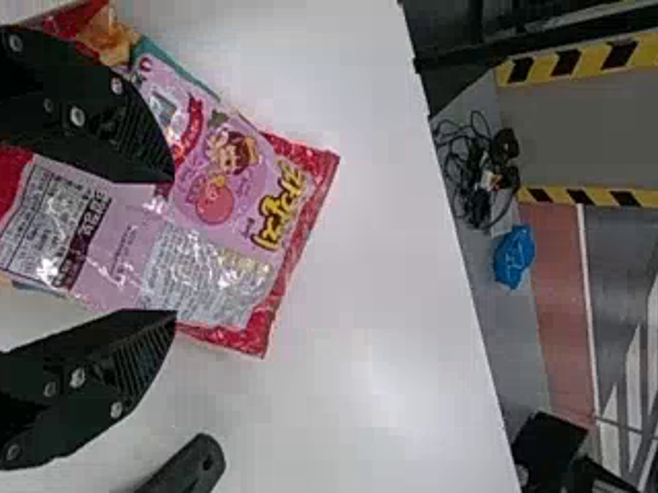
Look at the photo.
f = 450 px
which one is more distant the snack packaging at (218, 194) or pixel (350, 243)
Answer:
pixel (350, 243)
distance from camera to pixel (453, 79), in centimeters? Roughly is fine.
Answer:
185
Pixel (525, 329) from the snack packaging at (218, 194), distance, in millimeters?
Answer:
2745
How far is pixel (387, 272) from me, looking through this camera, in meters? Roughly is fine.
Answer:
0.48
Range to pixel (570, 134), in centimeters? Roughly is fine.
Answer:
203
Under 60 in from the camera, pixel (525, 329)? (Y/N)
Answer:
N
